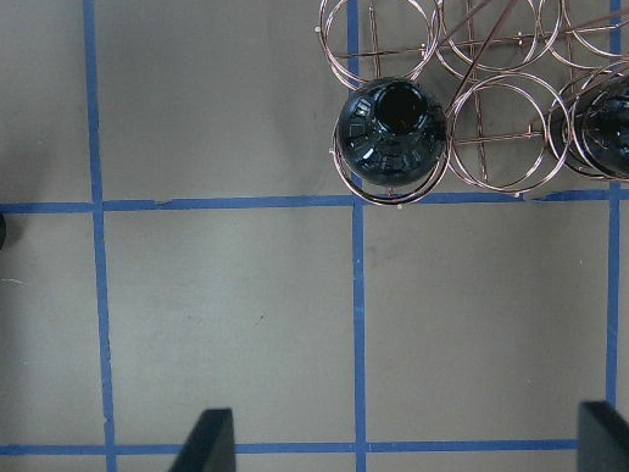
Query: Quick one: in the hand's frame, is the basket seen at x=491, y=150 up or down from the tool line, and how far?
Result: Up: 7.9 centimetres
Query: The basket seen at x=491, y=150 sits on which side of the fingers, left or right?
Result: Right
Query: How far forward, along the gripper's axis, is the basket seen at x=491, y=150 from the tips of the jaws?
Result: Roughly 36.9 centimetres
